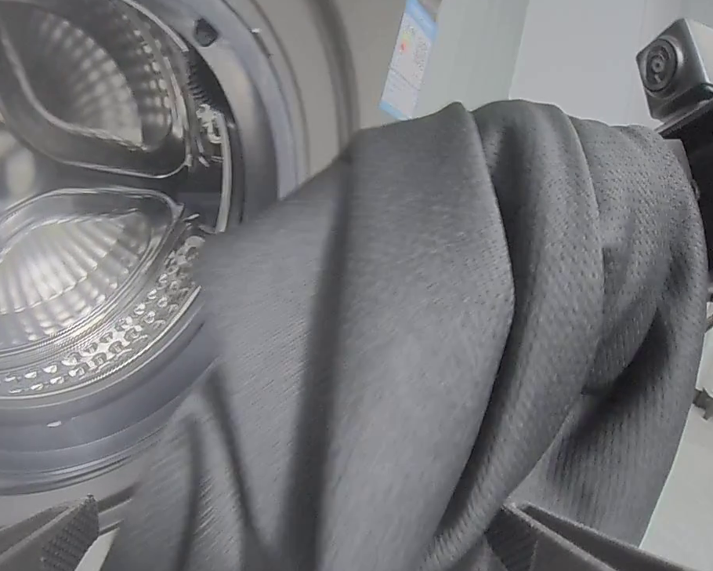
| the point at (327,80) camera distance | 11.7 inches. |
| the point at (336,23) z-depth | 10.9 inches. |
| camera range to the point at (228,45) | 8.5 inches. |
| measured depth of the point at (160,204) | 21.1 inches. |
